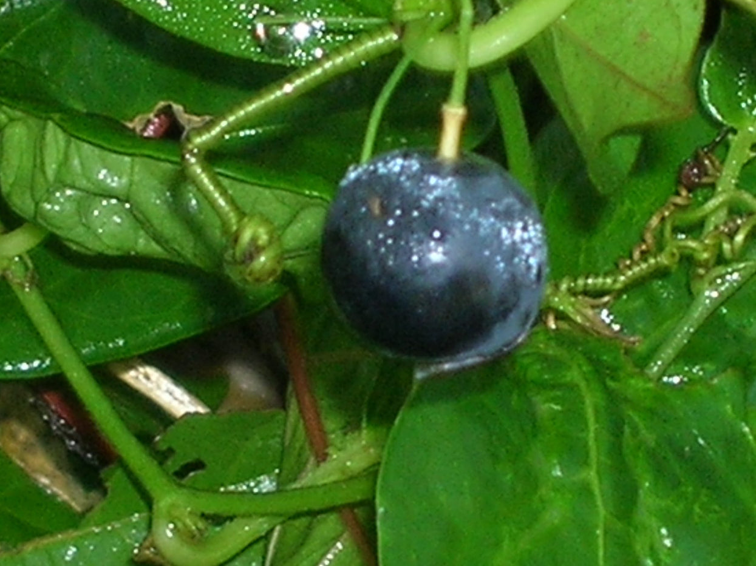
the green leaf seen at 113,178 distance to camera (cm) = 17
deeper of the light green stem segment seen at 528,8 and the spot at pixel 677,200 = spot at pixel 677,200
deeper object, the vine stem seen at 513,127 vs the round fruit = vine stem
depth of the spot at pixel 84,369 (cm) = 18
the green node on stem seen at 257,250 camera distance (cm) = 13
